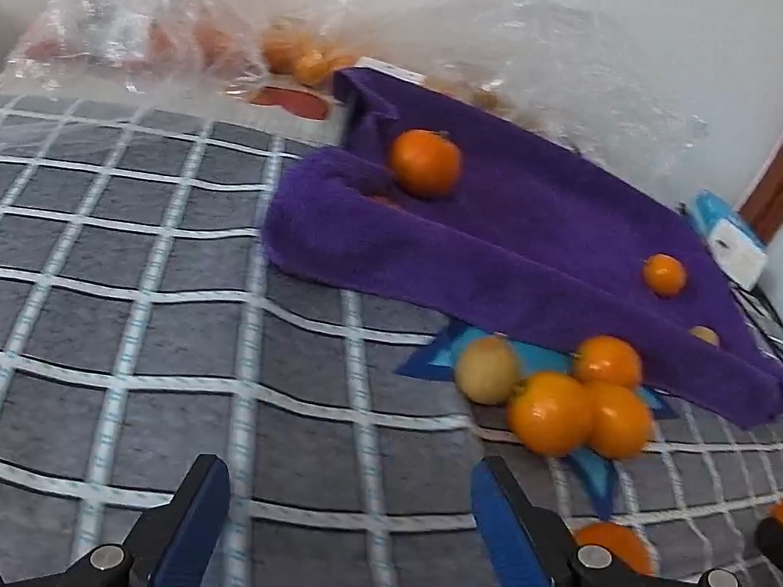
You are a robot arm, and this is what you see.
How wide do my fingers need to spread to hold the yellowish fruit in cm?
2.5
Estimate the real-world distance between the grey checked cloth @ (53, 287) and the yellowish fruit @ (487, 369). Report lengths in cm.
16.8
